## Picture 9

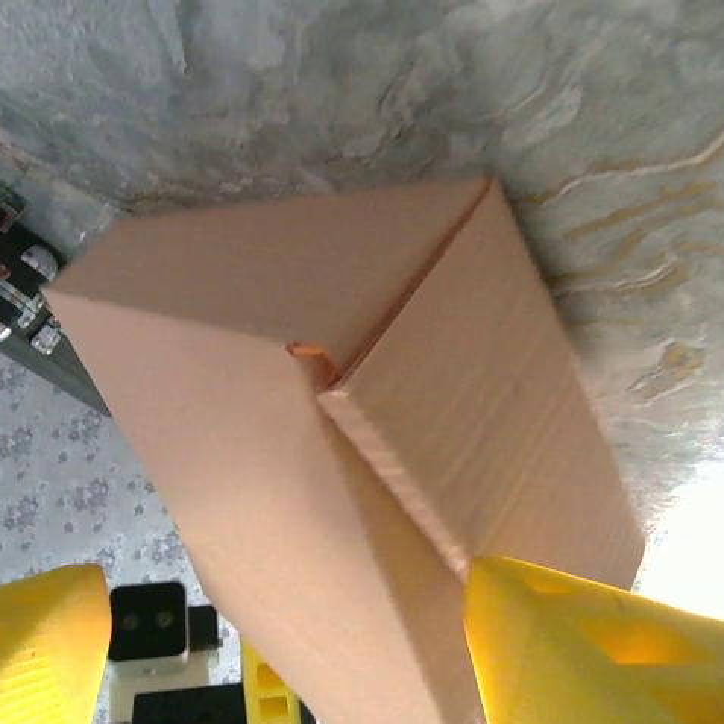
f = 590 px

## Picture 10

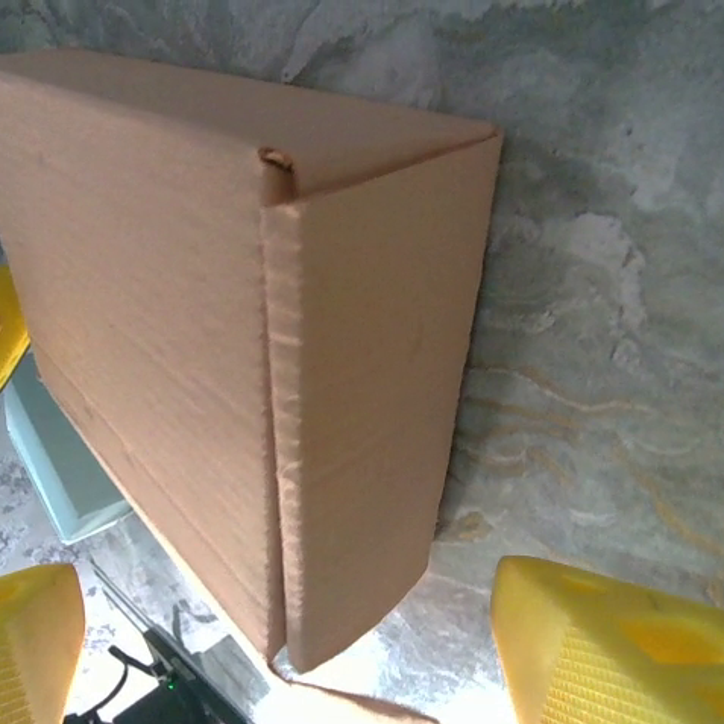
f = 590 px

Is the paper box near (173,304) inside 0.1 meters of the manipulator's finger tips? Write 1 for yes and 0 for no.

1

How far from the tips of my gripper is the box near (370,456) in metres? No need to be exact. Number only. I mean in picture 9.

0.03

